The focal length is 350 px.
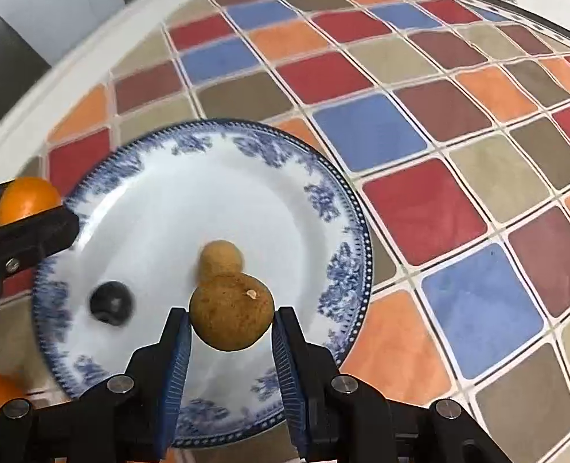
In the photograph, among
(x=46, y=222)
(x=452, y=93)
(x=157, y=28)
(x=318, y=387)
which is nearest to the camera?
(x=318, y=387)

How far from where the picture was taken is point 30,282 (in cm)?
21.1

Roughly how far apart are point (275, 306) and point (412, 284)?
0.08 metres

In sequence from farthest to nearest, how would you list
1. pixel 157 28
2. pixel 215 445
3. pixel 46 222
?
pixel 157 28 → pixel 215 445 → pixel 46 222

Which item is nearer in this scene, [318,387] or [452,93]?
[318,387]

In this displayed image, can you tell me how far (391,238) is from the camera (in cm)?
21.2

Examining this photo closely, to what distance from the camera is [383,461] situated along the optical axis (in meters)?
0.05

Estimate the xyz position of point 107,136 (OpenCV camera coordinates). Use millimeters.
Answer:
(-156, -86, 278)

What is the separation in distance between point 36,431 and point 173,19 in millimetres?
463

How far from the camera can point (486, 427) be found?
0.15 meters

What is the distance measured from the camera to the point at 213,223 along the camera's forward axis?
221mm

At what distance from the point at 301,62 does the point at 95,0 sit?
92.3 cm

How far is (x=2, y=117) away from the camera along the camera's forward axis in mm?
543

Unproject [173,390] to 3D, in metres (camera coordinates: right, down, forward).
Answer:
(-0.026, 0.040, 0.078)

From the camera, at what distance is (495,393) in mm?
160

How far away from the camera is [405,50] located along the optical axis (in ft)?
1.01

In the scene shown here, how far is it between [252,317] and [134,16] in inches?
19.23

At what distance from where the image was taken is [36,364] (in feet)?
0.59

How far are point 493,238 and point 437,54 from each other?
20.6cm

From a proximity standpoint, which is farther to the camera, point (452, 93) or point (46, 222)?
point (452, 93)

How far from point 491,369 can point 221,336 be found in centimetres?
16.1

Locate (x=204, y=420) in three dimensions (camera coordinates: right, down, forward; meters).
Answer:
(-0.037, 0.095, 0.156)

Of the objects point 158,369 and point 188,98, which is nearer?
point 158,369
